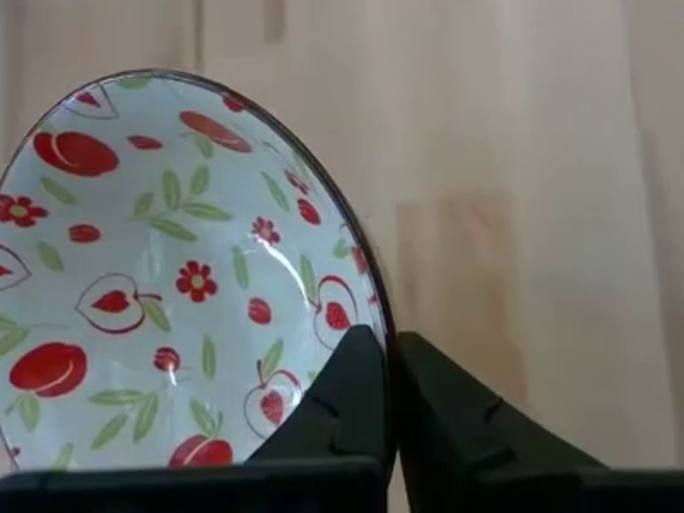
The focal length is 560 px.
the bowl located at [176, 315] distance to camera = 0.17 meters
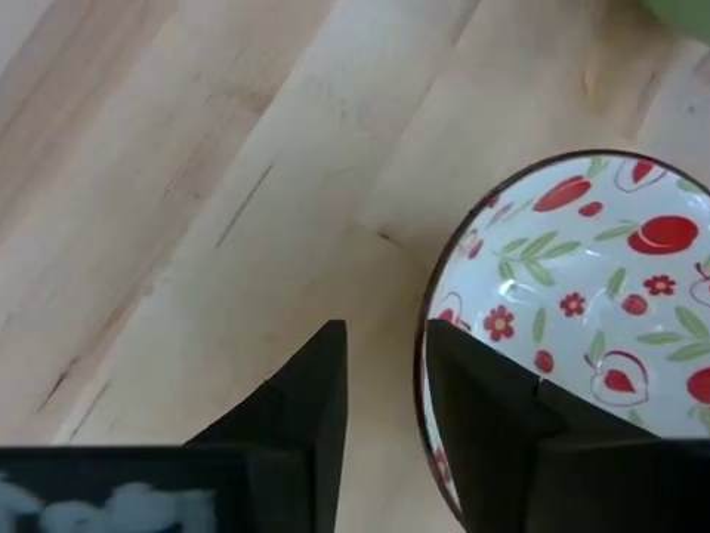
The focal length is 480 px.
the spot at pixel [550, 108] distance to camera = 0.20 meters
